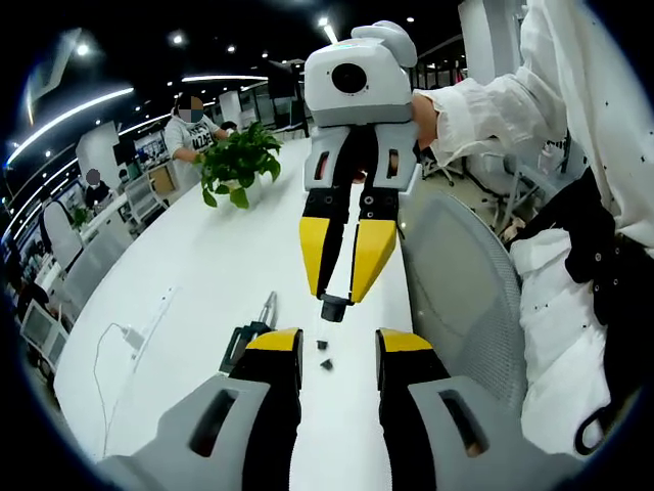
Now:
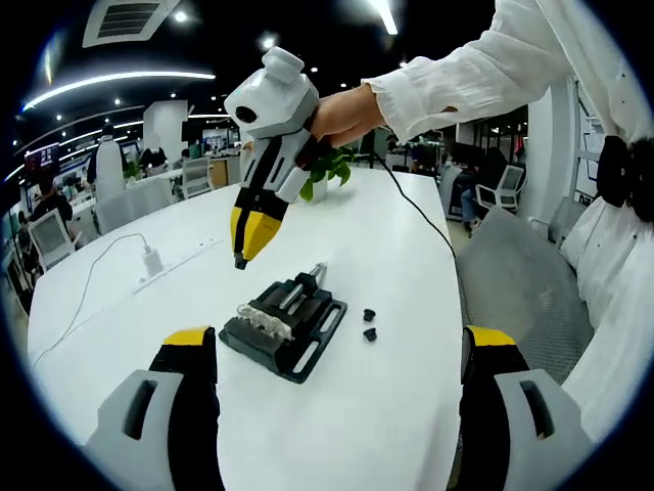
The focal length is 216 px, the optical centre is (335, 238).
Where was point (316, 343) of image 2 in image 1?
hidden
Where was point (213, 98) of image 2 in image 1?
[137, 109]
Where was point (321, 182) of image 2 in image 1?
[253, 185]
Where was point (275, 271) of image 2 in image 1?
[232, 317]
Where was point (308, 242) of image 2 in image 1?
[253, 267]
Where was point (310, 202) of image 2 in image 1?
[247, 208]
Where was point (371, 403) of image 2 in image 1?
[340, 423]
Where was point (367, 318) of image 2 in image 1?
[321, 349]
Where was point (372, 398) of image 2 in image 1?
[340, 419]
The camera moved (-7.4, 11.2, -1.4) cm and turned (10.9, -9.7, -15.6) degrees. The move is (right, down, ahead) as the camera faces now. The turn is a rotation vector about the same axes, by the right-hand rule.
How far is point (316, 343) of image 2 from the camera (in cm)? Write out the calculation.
Same point in image 1: hidden, so can't triangulate
Depth by eye ≈ 25.9 cm
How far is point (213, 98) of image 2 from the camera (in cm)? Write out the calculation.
Same point in image 1: (137, 109)
Lens distortion: too large to triangulate
Depth by eye ≈ 450.0 cm
